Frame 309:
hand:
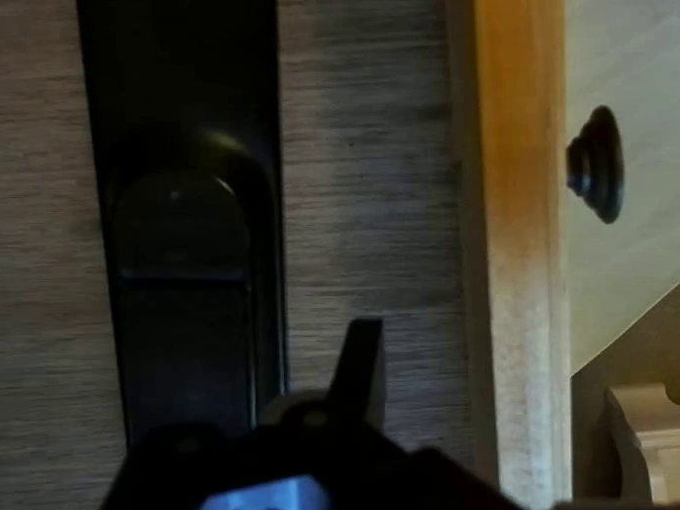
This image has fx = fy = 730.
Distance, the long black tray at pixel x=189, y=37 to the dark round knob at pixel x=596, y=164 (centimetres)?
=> 11cm
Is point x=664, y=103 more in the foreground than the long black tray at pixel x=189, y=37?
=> no
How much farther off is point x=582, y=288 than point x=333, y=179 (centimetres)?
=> 23cm
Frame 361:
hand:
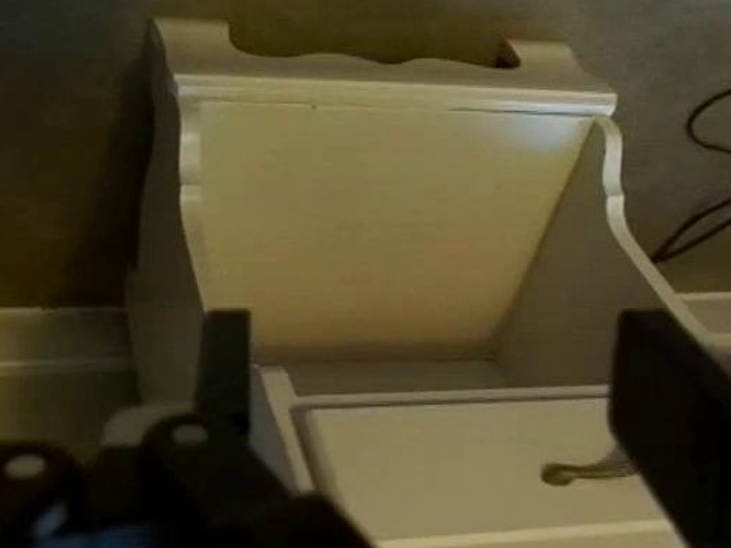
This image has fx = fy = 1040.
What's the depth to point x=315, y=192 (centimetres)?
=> 101cm
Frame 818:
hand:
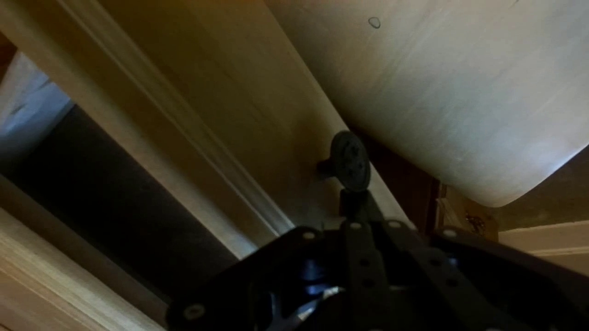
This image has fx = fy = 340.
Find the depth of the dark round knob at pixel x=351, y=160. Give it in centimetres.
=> 17cm
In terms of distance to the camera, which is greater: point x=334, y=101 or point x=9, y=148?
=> point x=334, y=101
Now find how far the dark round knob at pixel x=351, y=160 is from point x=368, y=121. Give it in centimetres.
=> 27cm
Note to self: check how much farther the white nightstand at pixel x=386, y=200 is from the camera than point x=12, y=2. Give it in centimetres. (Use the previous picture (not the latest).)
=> 14cm
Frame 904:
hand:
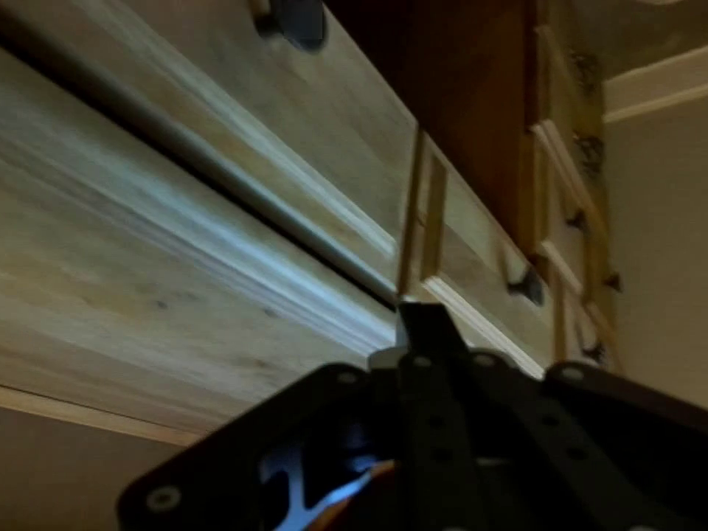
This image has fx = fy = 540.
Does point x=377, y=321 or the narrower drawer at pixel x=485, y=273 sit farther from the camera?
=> the narrower drawer at pixel x=485, y=273
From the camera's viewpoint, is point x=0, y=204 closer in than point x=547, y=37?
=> yes
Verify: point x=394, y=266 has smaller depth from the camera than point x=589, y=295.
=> yes
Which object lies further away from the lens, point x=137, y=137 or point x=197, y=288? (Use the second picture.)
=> point x=137, y=137
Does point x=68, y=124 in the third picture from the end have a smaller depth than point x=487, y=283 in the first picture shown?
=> no
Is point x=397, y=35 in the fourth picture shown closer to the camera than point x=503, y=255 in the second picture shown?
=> yes
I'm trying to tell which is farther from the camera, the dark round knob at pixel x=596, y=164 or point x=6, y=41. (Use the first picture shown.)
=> point x=6, y=41
